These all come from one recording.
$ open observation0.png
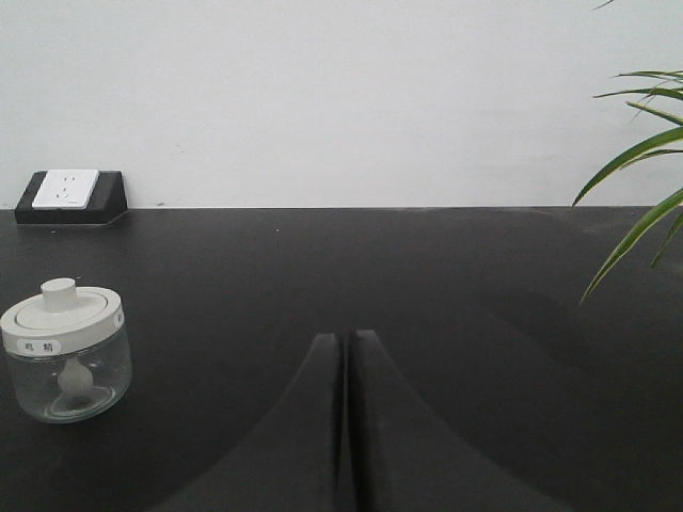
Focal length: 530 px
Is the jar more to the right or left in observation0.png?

left

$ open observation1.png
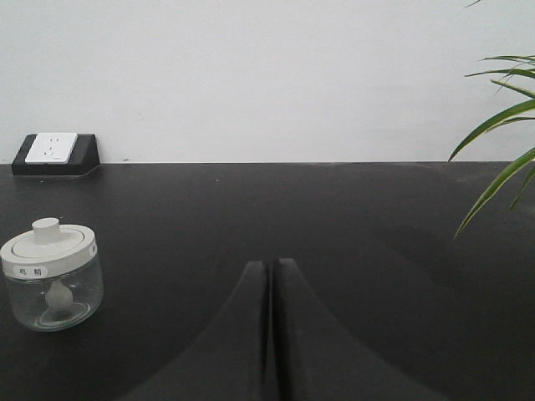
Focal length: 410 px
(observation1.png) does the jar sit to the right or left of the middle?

left

